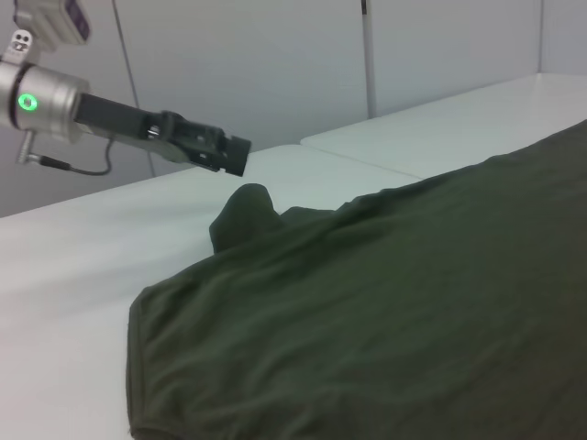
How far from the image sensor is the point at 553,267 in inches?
16.27

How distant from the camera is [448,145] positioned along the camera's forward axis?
754 mm

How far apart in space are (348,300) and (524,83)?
0.844 m

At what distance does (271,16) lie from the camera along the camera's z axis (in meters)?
0.838

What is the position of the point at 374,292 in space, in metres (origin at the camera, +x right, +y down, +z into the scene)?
(0.055, 0.052, 0.405)

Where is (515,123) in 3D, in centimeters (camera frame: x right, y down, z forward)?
(31.5, -14.3, 81.6)

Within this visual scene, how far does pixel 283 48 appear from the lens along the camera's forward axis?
0.863 meters

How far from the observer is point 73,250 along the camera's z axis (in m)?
0.566

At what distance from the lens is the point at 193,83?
81.3cm

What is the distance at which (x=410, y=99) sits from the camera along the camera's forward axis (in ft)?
3.312

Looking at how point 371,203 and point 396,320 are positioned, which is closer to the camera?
point 396,320

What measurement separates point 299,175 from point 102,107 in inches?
12.50

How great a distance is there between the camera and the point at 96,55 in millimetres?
741

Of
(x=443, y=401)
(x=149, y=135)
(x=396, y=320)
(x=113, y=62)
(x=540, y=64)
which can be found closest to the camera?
(x=443, y=401)

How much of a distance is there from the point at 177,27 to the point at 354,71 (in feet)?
1.004

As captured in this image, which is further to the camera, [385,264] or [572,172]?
[572,172]

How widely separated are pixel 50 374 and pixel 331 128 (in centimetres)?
67.2

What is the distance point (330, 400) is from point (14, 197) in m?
0.606

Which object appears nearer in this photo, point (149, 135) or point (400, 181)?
point (149, 135)

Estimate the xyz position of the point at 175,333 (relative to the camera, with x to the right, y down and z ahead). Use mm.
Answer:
(-86, 78, 388)

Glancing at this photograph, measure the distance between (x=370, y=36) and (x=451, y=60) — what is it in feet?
0.618

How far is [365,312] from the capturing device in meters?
0.383

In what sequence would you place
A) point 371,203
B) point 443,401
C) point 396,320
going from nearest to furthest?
point 443,401 < point 396,320 < point 371,203
